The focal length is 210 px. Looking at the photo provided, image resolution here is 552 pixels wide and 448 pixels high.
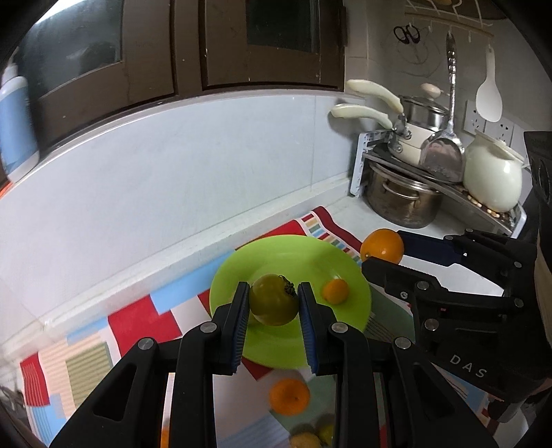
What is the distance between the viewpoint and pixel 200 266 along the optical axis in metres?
0.317

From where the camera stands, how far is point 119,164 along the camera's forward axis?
0.610ft

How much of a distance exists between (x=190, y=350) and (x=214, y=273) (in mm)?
261

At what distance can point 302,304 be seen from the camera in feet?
0.330

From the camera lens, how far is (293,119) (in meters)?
0.310

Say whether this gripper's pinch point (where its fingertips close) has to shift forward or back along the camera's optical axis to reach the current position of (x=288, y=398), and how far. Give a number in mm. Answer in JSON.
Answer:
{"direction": "forward", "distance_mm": 26}

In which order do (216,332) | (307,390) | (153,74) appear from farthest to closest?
(153,74) → (307,390) → (216,332)

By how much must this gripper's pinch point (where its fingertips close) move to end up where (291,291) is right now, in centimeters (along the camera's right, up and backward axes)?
(1.0, 0.4, 2.1)

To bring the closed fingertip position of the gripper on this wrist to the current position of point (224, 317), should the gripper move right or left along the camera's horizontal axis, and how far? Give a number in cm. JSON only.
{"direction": "left", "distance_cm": 2.2}

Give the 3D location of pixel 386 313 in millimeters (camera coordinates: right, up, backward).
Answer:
(161, -113, -257)

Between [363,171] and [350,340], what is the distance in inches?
18.61

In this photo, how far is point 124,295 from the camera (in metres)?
0.247

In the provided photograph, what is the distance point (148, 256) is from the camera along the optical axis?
269 millimetres

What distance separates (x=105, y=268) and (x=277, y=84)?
41.8cm

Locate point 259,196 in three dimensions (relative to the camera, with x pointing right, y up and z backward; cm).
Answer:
(-2.4, 6.4, -35.3)

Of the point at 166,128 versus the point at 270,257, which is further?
the point at 270,257

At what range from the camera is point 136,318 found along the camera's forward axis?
243mm

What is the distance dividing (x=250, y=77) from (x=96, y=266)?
0.378 metres

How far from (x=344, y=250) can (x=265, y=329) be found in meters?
0.195

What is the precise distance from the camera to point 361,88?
27.5 cm

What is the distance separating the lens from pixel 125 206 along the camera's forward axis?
0.707 ft

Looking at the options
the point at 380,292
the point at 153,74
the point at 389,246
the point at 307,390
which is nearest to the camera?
the point at 389,246

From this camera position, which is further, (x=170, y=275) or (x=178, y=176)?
(x=170, y=275)

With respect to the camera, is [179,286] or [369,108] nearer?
[179,286]

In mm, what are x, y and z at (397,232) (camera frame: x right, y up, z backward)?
(94, 1, -141)

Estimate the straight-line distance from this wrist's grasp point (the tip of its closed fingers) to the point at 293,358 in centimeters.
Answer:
13.0

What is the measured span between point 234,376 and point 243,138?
30.9cm
